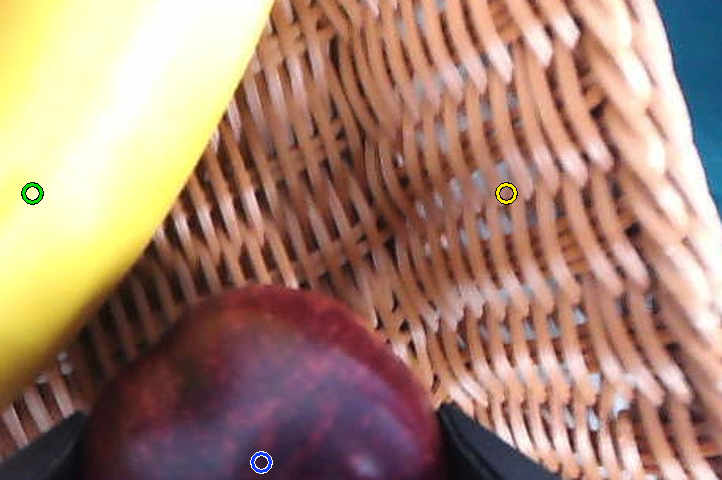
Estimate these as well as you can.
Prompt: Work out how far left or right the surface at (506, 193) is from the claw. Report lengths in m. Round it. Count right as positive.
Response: +0.04

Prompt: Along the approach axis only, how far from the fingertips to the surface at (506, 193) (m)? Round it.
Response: 0.02

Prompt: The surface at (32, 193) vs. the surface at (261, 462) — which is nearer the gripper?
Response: surface at (261, 462)

